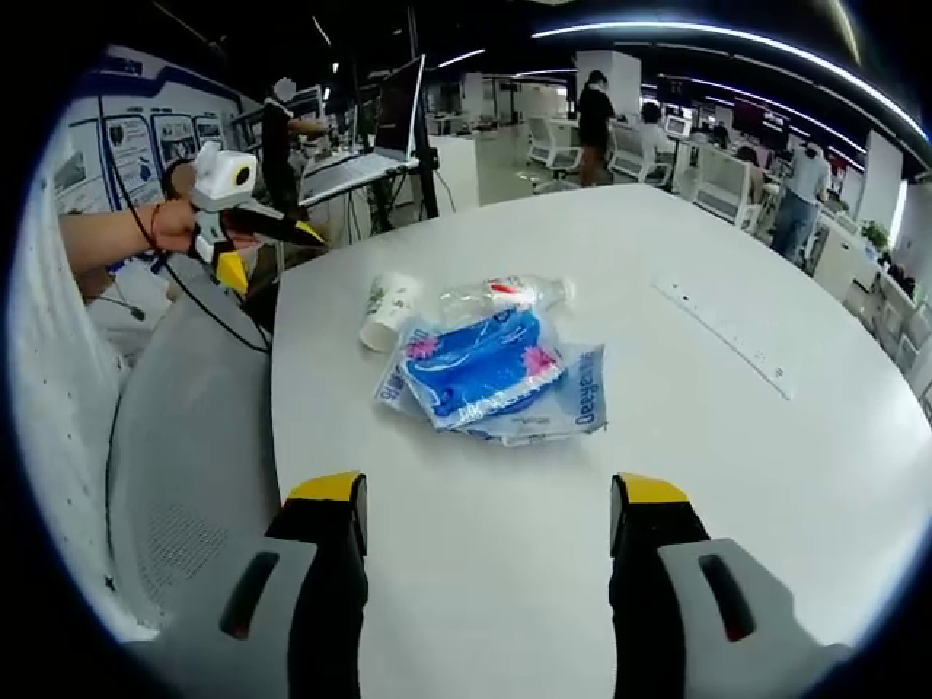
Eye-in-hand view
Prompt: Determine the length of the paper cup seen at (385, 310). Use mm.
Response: About 99 mm.

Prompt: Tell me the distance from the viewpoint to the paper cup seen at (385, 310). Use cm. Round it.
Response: Maybe 34 cm.

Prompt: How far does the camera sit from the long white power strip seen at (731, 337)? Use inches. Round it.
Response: Close to 14 in.

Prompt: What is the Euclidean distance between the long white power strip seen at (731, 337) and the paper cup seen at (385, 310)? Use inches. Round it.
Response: My estimate is 19 in.

